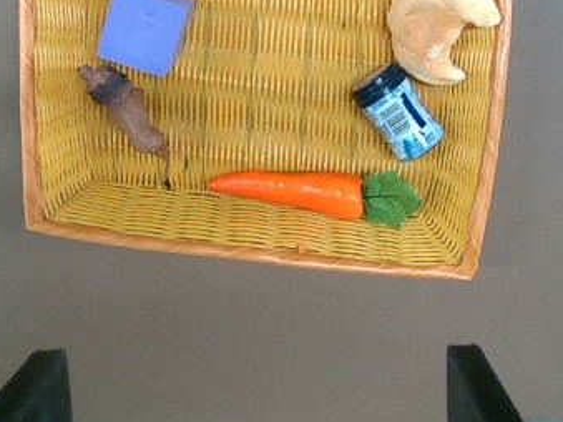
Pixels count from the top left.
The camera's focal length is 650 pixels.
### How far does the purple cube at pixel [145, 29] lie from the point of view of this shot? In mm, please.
507 millimeters.

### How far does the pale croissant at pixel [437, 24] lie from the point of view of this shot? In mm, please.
516 millimeters.

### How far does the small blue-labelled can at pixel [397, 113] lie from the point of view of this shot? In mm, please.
536 millimeters.

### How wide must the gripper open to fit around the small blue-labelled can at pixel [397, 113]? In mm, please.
43 millimeters.

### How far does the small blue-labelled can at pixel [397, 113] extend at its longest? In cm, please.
7.8 centimeters.

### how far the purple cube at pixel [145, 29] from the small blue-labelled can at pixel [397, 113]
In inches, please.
8.5 inches.

